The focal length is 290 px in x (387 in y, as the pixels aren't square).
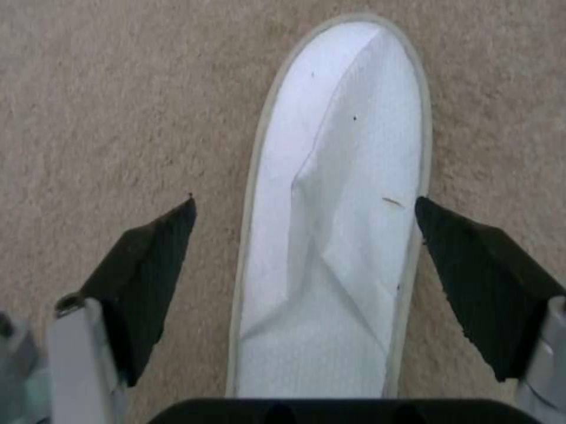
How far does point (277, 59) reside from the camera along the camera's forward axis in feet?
0.639

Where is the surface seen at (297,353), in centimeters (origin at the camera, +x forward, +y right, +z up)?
(12.8, 0.6, -4.8)

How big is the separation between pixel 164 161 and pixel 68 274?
7.8 centimetres

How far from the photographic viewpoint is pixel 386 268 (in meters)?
0.135

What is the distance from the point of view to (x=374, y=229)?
138 millimetres

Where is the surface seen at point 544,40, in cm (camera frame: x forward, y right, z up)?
(17.0, 15.8, 7.8)

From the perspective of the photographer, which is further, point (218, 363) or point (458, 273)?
point (218, 363)

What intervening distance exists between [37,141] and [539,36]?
34.5 cm

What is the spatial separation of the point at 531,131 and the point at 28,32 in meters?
0.382

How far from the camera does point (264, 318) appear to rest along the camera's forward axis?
0.135 m

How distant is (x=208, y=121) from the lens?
18.9cm

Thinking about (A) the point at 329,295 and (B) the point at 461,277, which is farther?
(A) the point at 329,295

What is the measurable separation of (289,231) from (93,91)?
7.20 inches

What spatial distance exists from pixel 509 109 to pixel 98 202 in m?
0.257

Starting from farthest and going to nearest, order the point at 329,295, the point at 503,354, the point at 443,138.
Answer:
the point at 443,138 → the point at 329,295 → the point at 503,354

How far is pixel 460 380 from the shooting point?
12.9cm

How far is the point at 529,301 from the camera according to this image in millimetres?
71

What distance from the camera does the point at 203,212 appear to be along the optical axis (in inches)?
6.75

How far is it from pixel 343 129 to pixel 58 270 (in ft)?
0.609

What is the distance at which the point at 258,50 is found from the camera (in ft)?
0.656

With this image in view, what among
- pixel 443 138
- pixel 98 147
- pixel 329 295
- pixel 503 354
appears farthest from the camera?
pixel 98 147

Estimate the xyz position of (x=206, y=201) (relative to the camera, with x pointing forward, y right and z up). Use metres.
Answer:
(0.173, -0.048, 0.005)

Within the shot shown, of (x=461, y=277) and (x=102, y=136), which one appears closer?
(x=461, y=277)
